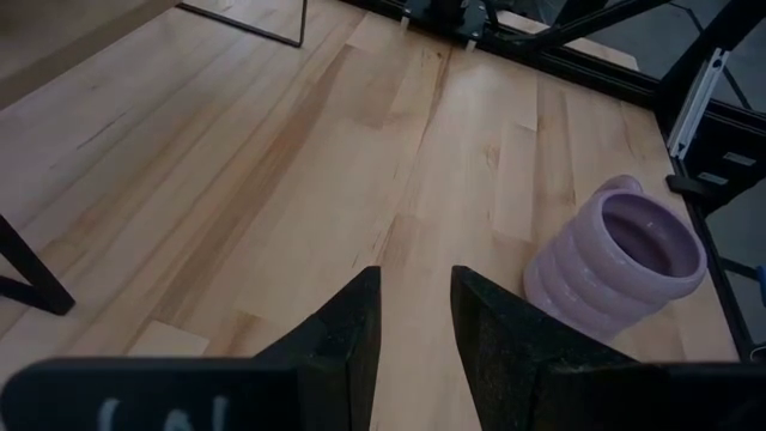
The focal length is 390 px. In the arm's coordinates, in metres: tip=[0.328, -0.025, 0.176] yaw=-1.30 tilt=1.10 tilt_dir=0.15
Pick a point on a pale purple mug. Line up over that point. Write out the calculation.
Pale purple mug: pixel (616, 263)
Spot straight below the gripper: below the image
Gap right in the image ~ 0.160 m
Gap up in the image ~ 0.087 m
Image right, in the arm's axes = (cos(yaw), sin(yaw)) = (cos(-1.30), sin(-1.30)) = (0.267, -0.964)
Image up, in the arm's axes = (-sin(yaw), cos(yaw)) = (0.964, 0.267)
Move = gap right * image right + gap up * image up = 0.160 * (0.267, -0.964) + 0.087 * (0.964, 0.267) = (0.127, -0.131) m
Target = tip + move = (0.328, -0.025) + (0.127, -0.131) = (0.455, -0.156) m
Distance to move = sqrt(0.127**2 + (-0.131)**2) = 0.182 m
Lined up already (within 0.02 m)? 0.182 >= 0.02, so no
